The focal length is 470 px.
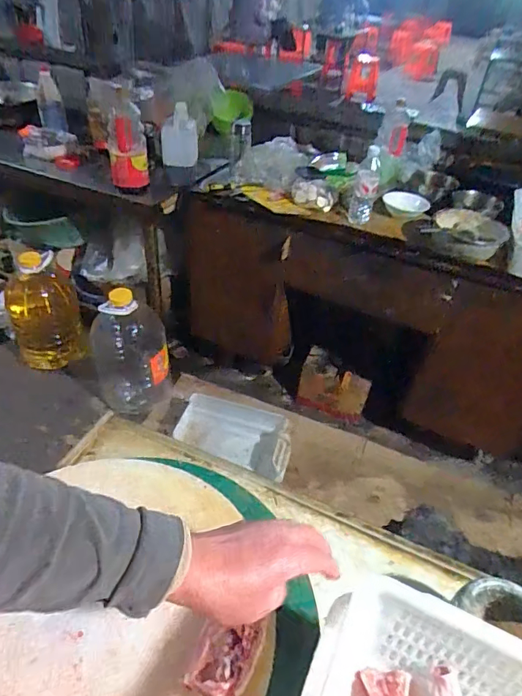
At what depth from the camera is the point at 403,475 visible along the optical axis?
6.539 ft

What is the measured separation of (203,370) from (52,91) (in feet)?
4.423

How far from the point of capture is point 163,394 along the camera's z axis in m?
1.970

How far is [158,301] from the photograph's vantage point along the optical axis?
2107 mm

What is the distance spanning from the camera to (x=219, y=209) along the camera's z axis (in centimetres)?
170.8

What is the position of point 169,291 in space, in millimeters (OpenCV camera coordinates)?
(-404, -247, 2064)

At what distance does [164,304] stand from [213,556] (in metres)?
1.804

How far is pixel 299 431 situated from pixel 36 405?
1118 millimetres

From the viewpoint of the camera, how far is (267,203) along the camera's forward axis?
1723 mm

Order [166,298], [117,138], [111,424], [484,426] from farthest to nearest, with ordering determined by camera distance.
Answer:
[166,298], [484,426], [117,138], [111,424]

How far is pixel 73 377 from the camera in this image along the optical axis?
77.62 inches

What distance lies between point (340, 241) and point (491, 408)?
90.2 centimetres

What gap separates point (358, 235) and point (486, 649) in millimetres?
1444

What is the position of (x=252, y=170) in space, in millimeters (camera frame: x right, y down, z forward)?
(-39, -814, 2144)

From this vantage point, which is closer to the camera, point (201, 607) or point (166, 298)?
point (201, 607)

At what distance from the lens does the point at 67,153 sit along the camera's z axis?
1.738 metres

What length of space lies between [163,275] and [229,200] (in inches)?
18.65

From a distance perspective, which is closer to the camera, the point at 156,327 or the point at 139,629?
the point at 139,629

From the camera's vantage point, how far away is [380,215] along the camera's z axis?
1.716 m

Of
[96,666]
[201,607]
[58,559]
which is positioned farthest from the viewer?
[96,666]

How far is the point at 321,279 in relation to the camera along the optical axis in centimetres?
185.7

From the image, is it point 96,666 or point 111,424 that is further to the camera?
point 111,424

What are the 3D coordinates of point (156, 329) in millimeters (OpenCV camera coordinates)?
(-407, -70, 1820)
